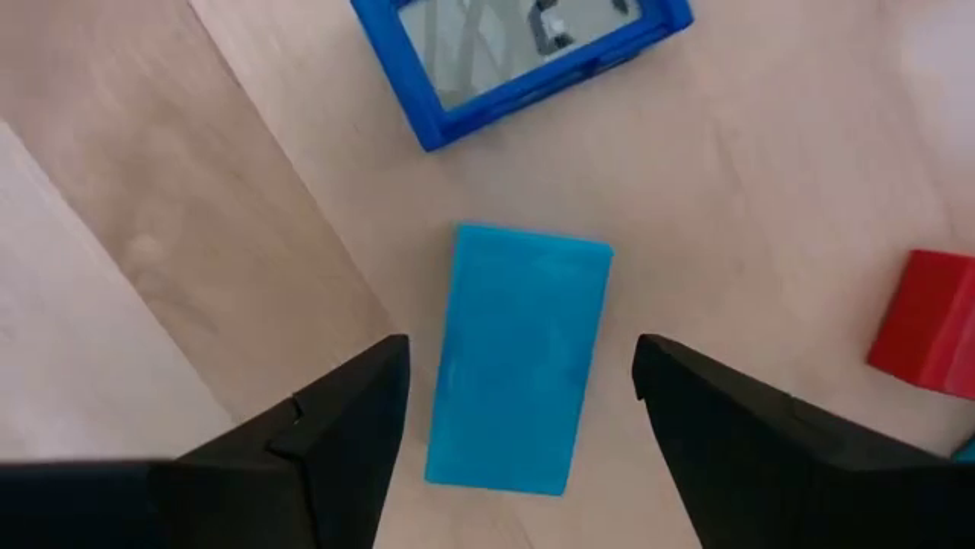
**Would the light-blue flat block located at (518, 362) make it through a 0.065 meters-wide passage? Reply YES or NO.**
YES.

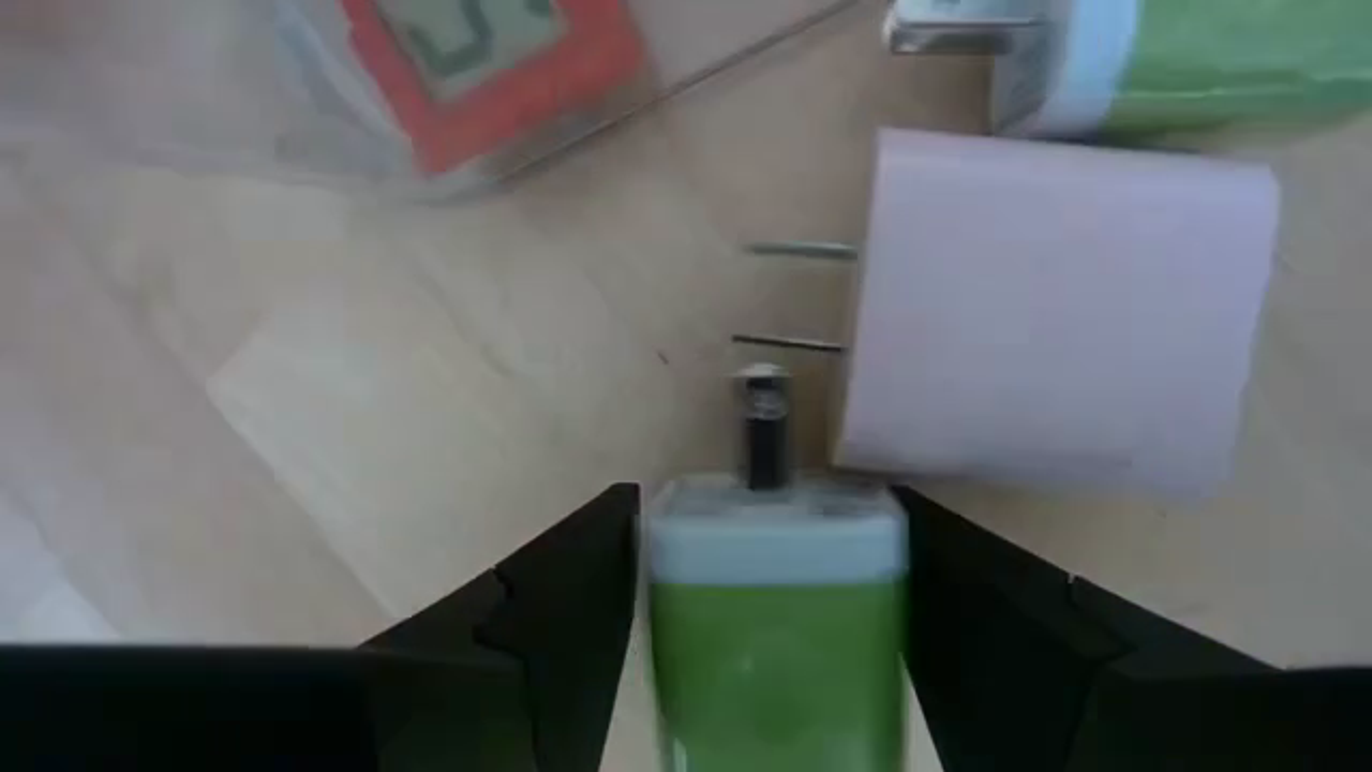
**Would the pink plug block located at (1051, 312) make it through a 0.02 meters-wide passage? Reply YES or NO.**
NO.

